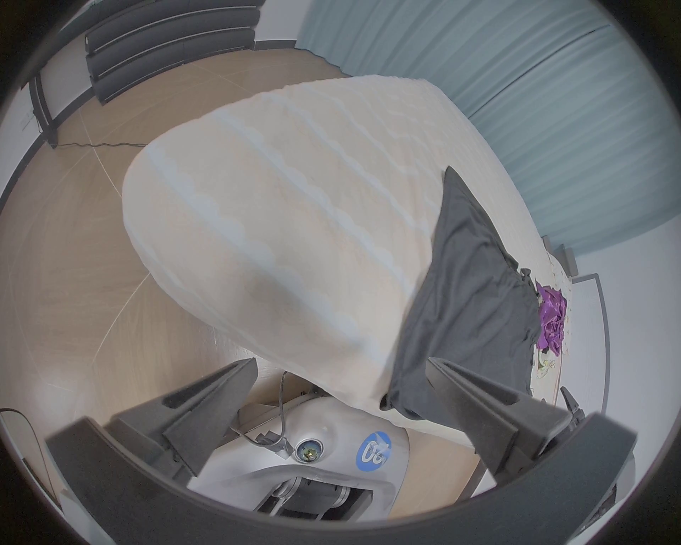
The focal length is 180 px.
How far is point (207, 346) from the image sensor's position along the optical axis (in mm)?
425

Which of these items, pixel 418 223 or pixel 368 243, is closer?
pixel 368 243

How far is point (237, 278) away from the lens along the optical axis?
0.127 meters

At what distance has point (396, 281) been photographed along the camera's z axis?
0.181 metres

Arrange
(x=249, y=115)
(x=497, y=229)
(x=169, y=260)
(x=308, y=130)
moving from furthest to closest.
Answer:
(x=497, y=229)
(x=308, y=130)
(x=249, y=115)
(x=169, y=260)

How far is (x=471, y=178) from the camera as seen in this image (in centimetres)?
37.7

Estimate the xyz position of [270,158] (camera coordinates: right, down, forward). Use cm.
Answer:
(-6.3, -10.5, 14.7)

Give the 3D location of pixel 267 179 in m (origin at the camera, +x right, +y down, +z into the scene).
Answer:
(-0.062, -0.080, 0.143)

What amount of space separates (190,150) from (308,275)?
156mm

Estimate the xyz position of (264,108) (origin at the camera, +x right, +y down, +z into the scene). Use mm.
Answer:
(-83, -182, 154)

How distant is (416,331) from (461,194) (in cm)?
26.7

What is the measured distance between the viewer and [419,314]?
0.594 ft

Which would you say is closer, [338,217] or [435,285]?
[338,217]

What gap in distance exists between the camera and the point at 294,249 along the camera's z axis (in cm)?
14.3

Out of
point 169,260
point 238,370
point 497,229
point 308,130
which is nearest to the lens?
point 238,370

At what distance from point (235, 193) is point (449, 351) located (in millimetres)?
269

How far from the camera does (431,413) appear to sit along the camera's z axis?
160mm

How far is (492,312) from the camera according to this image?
10.02 inches

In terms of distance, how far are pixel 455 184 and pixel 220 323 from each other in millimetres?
408

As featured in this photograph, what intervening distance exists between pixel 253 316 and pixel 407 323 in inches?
5.57

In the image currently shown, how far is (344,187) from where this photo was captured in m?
0.180

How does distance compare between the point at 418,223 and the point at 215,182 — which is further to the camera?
the point at 418,223

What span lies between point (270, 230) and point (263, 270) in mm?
32
